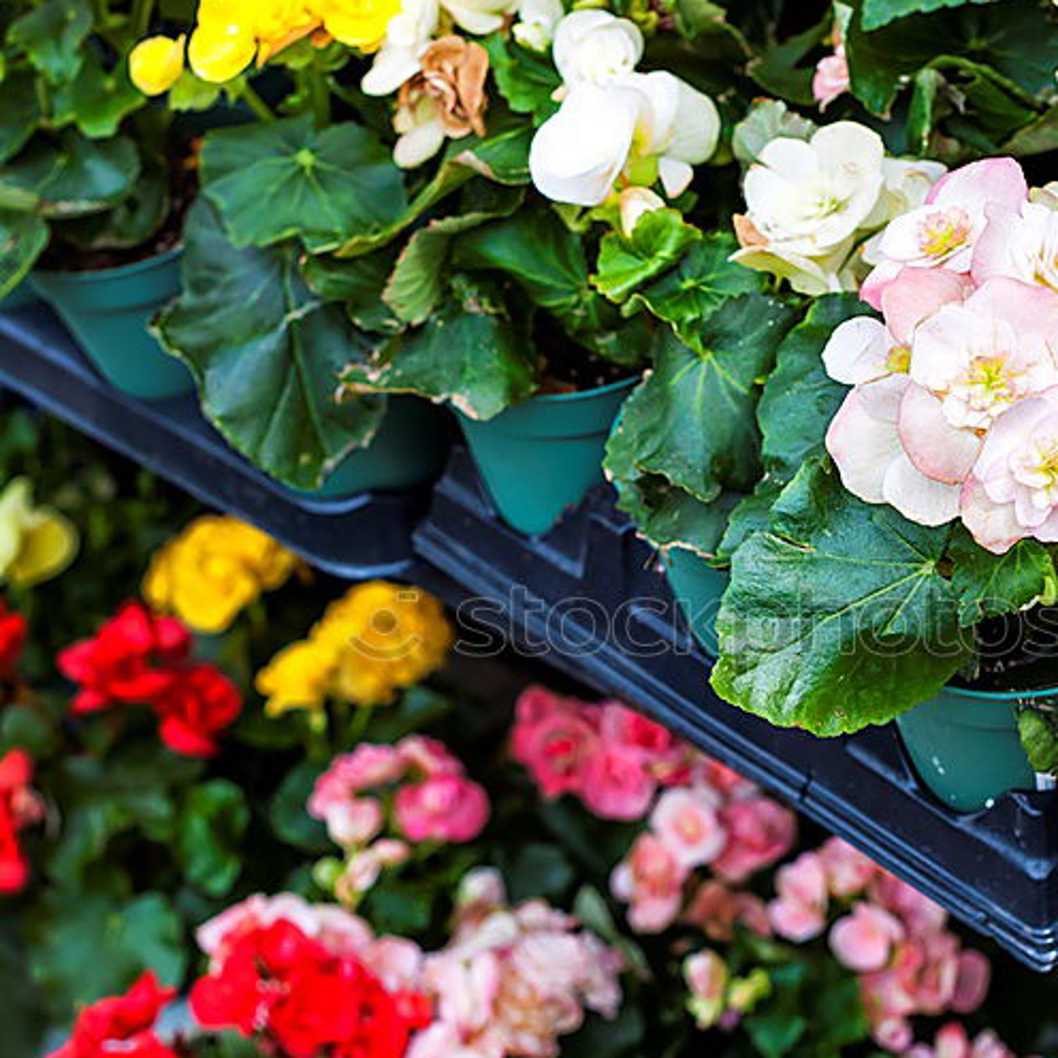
[request] Guess the length of the green leaf located at 265,355.
[reply] around 0.4 ft
[request] Please report the distance between the lens and the green leaf located at 265,355.
[reply] around 4.3 ft
